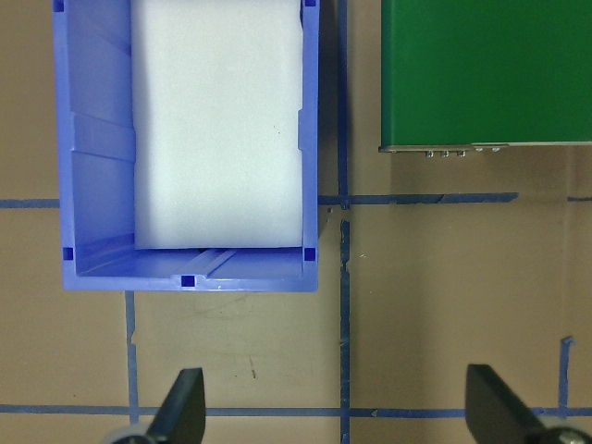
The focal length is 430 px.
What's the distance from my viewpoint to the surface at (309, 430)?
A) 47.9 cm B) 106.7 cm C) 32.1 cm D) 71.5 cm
A)

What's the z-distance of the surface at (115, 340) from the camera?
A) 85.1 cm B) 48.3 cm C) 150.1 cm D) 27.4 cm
B)

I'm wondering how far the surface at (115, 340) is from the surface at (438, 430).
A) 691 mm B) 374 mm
B)

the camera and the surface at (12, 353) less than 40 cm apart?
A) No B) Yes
A)

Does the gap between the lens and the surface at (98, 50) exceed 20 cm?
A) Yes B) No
A)

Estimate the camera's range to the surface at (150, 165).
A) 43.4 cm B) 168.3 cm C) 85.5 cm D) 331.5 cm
A)

